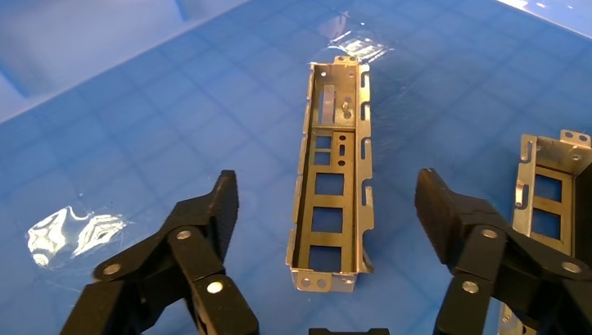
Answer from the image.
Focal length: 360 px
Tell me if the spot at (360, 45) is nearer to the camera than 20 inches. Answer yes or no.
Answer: yes
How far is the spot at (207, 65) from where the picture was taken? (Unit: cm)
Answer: 25.7
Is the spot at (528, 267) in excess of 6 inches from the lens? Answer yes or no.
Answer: no
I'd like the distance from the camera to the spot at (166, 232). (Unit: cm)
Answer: 11.5
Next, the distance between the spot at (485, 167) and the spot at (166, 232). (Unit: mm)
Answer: 165
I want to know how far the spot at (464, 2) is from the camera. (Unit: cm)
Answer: 28.1
